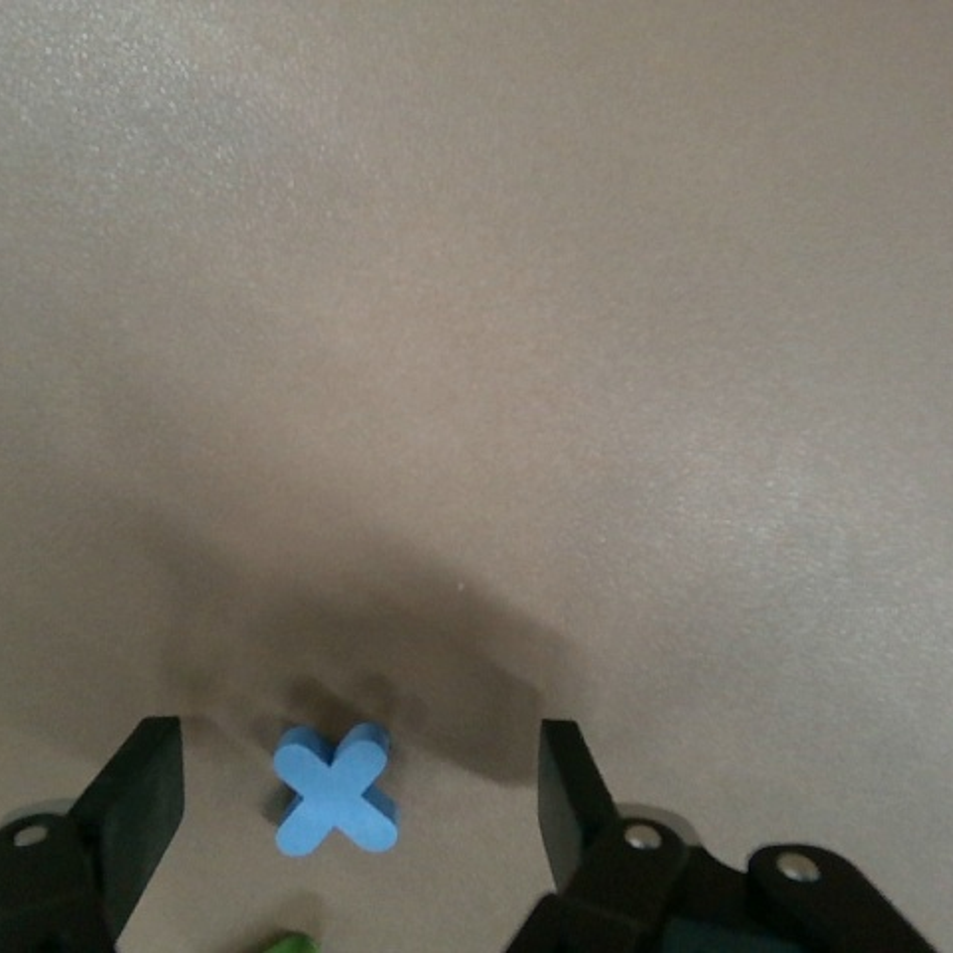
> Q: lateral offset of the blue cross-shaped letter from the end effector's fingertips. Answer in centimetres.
0.4 left
